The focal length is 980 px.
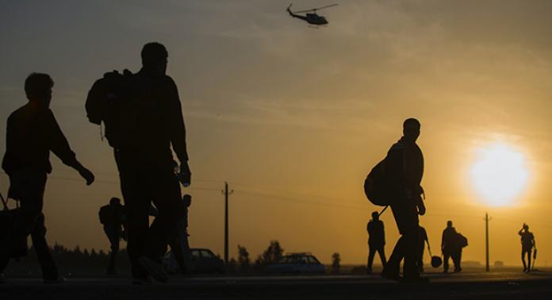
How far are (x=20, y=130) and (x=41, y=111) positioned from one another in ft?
0.89

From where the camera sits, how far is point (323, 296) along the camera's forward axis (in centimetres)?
790

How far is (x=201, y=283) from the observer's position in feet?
25.1

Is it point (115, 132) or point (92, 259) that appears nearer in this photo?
point (115, 132)

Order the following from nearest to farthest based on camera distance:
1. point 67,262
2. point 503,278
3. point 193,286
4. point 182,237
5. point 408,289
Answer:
point 193,286
point 408,289
point 503,278
point 182,237
point 67,262

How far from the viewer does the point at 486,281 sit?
36.2ft

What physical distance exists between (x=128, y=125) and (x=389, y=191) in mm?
4213

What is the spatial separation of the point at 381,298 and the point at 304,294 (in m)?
0.78

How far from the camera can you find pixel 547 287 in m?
11.2

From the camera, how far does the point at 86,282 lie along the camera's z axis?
7766 millimetres

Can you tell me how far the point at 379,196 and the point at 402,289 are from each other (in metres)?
2.68

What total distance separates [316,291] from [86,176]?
2697mm

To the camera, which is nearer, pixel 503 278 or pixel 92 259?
pixel 503 278

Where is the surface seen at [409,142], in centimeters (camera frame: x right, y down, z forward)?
(159, -9, 1162)

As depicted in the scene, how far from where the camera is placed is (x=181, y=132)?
8242mm

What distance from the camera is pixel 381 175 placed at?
1152 cm

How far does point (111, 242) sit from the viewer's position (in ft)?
74.9

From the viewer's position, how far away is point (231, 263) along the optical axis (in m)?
73.8

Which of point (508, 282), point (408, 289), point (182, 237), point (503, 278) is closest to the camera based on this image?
point (408, 289)

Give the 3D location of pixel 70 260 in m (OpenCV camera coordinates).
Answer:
(-12.41, 6.70, 59.16)

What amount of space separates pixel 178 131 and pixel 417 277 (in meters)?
4.20

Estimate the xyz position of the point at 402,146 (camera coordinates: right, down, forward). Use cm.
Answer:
(149, -4, 1152)
